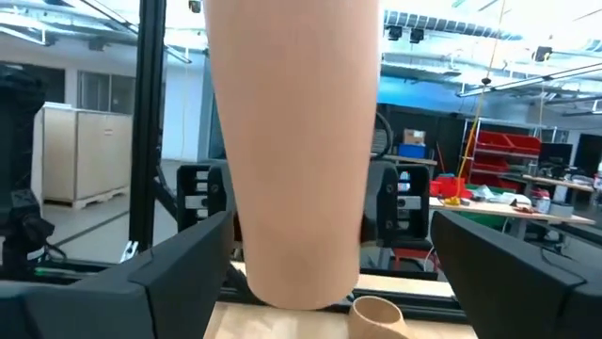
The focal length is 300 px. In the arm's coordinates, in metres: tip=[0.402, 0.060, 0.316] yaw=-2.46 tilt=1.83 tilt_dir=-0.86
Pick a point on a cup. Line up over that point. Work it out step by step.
Cup: at (296, 150)
Going straight down, the gripper lands at: (331, 222)
Error right in the picture ≈ -0.015 m
Error up in the picture ≈ 0.001 m
Picture right, in the arm's axes = (cos(yaw), sin(yaw)) = (cos(-2.46), sin(-2.46)) = (-0.777, -0.630)
Picture up, in the arm's axes = (-sin(yaw), cos(yaw)) = (0.630, -0.777)
Move = error right × picture right + error up × picture up = -0.015 × (-0.777, -0.630) + 0.001 × (0.630, -0.777) = (0.012, 0.009) m
Target = tip + move = (0.402, 0.060) + (0.012, 0.009) = (0.414, 0.069) m
Length of the move = √(0.012² + 0.009²) = 0.015 m
Lined up to begin with (within 0.02 m)? 0.015 < 0.02, so yes
